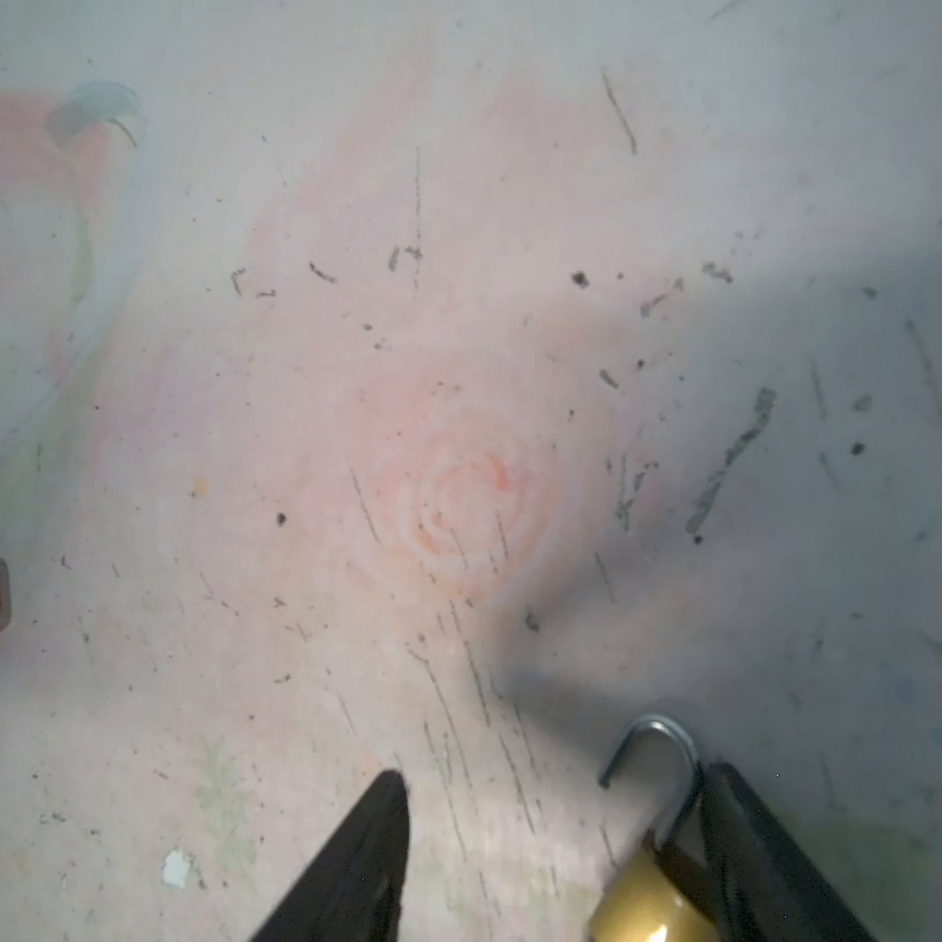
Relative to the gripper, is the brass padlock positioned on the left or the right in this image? Right
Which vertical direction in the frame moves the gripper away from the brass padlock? Up
